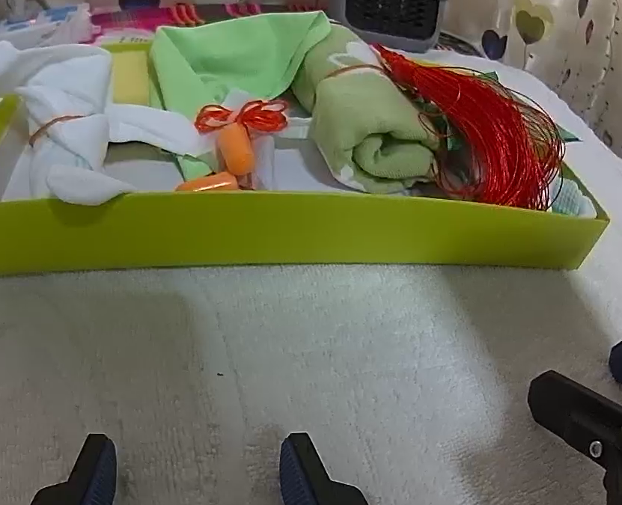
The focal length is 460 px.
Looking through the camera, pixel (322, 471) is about 0.094 metres away.
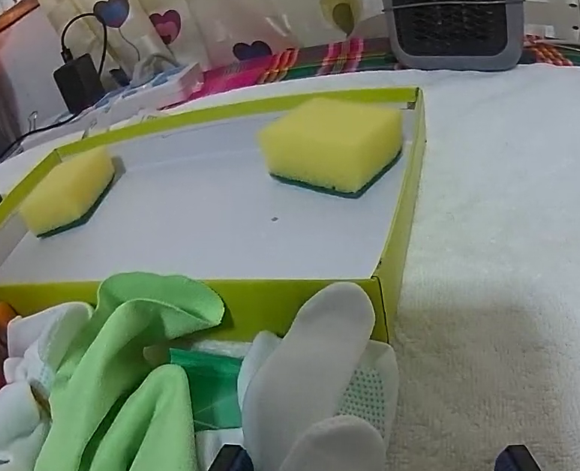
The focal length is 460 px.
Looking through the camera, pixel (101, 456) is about 0.114 metres away.
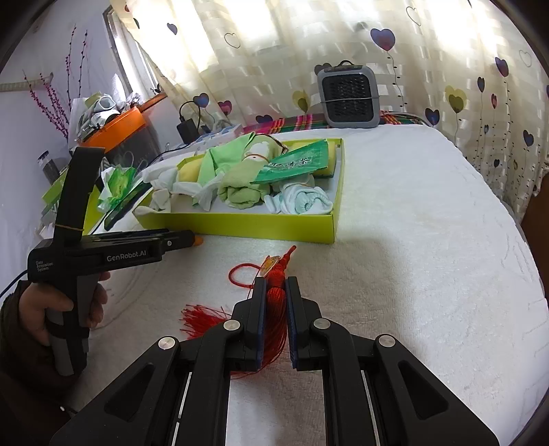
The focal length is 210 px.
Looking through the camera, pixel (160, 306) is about 0.177 metres away.
